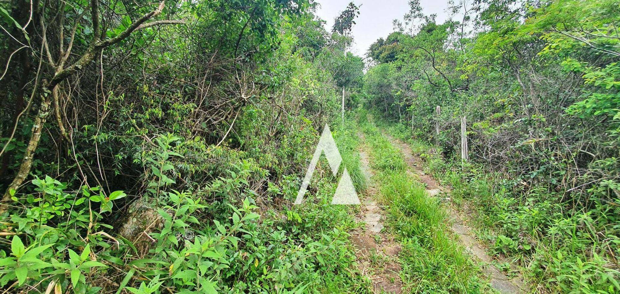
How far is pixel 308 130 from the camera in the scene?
4258mm

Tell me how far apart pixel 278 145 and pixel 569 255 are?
3.48 metres

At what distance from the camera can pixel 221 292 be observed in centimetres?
137

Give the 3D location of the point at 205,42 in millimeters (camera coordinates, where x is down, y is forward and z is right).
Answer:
(-1229, 2449, -1229)

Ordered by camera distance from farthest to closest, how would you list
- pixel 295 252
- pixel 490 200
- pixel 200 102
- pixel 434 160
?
pixel 434 160
pixel 490 200
pixel 200 102
pixel 295 252

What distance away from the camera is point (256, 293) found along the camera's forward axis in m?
1.51

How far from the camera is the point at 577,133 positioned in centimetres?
271

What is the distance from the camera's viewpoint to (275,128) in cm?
338

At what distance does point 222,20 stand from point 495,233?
4259 millimetres

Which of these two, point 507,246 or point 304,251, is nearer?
point 304,251

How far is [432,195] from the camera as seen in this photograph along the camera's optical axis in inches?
146

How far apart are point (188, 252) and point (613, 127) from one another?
14.3 feet

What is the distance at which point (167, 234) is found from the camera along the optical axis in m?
1.12

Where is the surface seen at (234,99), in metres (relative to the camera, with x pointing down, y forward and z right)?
(-0.58, 2.54, -0.91)

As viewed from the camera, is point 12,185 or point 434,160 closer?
point 12,185

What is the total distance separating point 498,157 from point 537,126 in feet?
2.49

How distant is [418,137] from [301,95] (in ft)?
15.8

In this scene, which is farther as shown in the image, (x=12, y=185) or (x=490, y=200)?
(x=490, y=200)

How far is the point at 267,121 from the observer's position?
10.7 ft

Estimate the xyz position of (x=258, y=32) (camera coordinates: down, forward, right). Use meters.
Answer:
(-1.44, 2.62, -0.64)

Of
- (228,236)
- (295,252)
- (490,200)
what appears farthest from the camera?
(490,200)

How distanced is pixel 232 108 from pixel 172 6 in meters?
1.12

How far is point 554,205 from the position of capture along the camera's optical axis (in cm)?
255
